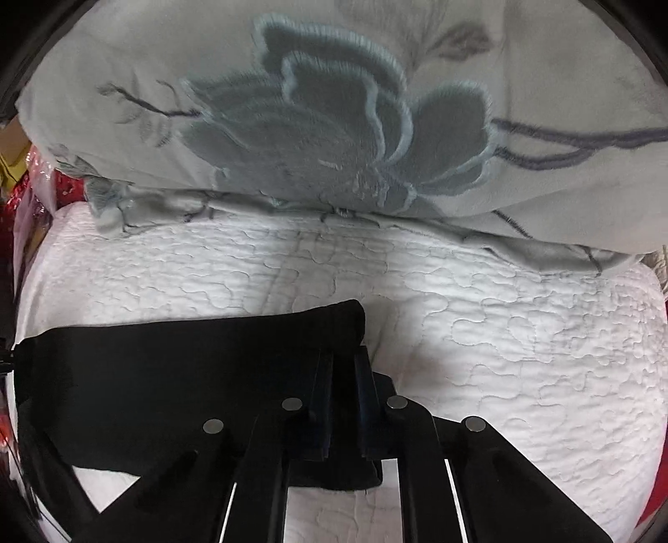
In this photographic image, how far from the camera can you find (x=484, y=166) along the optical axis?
0.10 metres

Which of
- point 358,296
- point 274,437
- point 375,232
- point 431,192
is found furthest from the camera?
point 375,232

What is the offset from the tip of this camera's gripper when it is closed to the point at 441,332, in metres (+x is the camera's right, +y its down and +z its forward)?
(0.056, -0.011, 0.006)

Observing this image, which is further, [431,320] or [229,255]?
[229,255]

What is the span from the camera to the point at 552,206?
10.2 centimetres

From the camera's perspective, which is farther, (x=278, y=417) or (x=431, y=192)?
(x=431, y=192)

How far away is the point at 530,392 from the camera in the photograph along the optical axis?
0.11m

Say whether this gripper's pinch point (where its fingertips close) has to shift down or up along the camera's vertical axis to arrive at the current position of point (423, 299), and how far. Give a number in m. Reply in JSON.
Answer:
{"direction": "up", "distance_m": 0.029}

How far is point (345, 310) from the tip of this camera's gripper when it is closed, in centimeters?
2.5

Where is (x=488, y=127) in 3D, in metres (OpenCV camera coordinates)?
(0.063, -0.067, 0.079)

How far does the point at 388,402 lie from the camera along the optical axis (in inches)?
2.99

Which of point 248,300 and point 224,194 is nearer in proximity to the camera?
point 248,300

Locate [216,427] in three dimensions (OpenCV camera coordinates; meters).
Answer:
(-0.037, 0.043, 0.063)

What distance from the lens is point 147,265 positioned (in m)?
0.18

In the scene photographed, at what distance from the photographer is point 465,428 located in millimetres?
63

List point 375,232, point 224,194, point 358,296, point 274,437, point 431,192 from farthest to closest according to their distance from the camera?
point 224,194 → point 375,232 → point 358,296 → point 431,192 → point 274,437

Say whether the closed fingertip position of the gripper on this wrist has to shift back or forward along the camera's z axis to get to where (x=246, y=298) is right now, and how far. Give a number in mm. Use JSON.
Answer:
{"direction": "forward", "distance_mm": 27}

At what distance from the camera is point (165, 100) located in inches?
3.31

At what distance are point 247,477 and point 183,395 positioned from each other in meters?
0.10

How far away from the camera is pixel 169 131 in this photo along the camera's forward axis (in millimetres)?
105

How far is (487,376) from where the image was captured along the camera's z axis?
0.12 meters

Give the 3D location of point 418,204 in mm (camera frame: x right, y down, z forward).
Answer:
(47, -48, 141)

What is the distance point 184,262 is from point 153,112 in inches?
4.73

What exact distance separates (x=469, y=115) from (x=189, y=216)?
23.1 centimetres

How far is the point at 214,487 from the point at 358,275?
134mm

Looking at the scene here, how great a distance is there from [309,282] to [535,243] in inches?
6.41

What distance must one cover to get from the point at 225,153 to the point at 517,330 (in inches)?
8.05
